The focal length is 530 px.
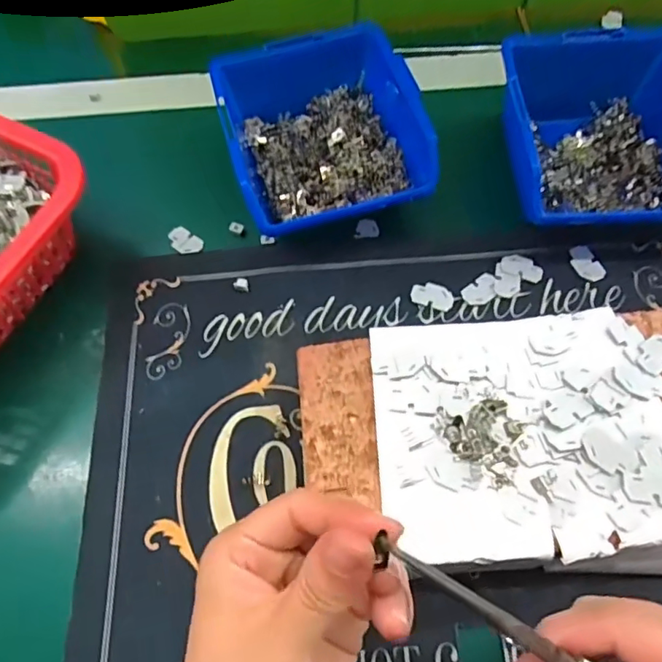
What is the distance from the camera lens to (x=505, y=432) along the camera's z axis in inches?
9.89

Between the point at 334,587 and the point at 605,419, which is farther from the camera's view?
the point at 605,419

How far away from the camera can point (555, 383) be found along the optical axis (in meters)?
0.262

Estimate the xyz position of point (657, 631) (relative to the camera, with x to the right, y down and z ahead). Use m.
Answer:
(0.106, 0.098, 0.173)

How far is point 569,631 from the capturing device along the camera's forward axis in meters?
0.180

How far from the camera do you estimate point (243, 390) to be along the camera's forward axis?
317 millimetres

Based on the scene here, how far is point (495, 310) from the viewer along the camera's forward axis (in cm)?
33.4

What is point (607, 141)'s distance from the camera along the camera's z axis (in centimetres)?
37.3

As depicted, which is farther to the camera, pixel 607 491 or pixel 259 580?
pixel 607 491

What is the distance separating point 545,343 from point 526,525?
0.090m

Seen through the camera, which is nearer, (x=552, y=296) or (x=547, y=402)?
(x=547, y=402)

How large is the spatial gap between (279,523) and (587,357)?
0.173m

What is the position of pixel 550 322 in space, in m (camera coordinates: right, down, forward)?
(0.114, -0.004, 0.276)

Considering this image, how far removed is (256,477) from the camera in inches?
11.67

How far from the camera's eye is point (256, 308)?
1.115 feet

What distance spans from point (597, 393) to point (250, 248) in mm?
228

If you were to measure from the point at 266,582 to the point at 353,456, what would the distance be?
7.8cm

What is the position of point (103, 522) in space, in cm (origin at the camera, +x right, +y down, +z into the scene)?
(-12.3, 10.4, 28.9)

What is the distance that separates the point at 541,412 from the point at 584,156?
0.213 m

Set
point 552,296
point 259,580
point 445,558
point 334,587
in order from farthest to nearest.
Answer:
point 552,296
point 445,558
point 259,580
point 334,587

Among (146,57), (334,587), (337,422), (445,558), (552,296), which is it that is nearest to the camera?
(334,587)

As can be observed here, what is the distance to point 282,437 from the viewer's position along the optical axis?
0.994 ft

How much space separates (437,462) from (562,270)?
0.171 metres
